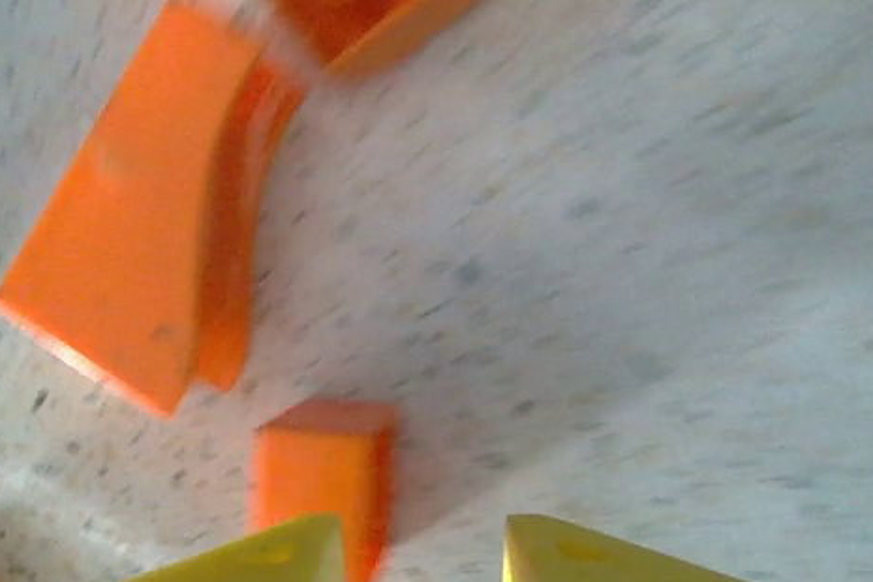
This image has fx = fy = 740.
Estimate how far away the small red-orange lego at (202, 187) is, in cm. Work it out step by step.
Physical size: about 6.4 cm
Opposite edges: (93, 373), (274, 66)
Size in the image = sqrt((274 - 93)^2 + (373 - 66)^2) = 356 px
Distance from the camera = focal length * physical size / size in the image = 740 * 6.4 / 356 = 13.3 cm
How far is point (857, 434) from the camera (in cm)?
14.2
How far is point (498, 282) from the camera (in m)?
0.150
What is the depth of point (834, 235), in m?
0.143
